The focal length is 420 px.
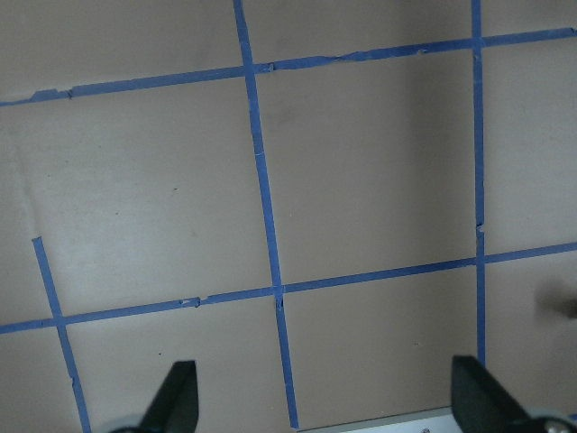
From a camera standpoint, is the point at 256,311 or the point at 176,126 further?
the point at 256,311

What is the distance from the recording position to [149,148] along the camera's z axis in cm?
43.3

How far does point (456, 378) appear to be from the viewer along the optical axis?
0.461 ft

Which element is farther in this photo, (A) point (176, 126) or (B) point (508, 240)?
(B) point (508, 240)

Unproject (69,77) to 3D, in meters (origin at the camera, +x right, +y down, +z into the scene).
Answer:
(-0.216, -0.138, 0.410)

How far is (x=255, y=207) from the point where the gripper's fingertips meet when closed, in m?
0.31

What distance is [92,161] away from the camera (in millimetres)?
431

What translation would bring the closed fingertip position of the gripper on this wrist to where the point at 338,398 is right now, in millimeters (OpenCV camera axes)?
(49, 168, 362)

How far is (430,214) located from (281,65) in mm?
231

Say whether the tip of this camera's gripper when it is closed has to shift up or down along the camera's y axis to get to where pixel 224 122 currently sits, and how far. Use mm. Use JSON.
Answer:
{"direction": "up", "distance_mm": 156}

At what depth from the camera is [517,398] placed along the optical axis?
0.54 m

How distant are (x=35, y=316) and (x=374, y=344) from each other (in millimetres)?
391

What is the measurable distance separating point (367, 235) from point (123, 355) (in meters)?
0.31

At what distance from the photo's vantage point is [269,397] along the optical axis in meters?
0.51

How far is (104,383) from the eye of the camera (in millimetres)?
491

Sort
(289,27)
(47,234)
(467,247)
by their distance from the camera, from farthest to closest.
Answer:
1. (467,247)
2. (47,234)
3. (289,27)

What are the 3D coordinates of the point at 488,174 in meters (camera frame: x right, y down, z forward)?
(0.222, -0.048, 0.468)

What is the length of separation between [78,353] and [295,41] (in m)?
0.42

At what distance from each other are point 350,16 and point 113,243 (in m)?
0.34

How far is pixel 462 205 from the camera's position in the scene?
0.47 metres

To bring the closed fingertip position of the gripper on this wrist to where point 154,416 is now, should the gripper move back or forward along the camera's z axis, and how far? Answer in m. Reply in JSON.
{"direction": "back", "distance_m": 0.049}

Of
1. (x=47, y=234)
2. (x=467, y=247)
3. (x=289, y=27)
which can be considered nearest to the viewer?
(x=289, y=27)

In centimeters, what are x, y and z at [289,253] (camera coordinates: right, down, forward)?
(0.0, 4.1, 47.2)

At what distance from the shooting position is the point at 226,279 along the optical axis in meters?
0.47

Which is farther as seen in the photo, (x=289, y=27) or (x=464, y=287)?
(x=464, y=287)

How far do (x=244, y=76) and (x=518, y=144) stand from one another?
1.012 feet

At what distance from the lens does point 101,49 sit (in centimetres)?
40.7
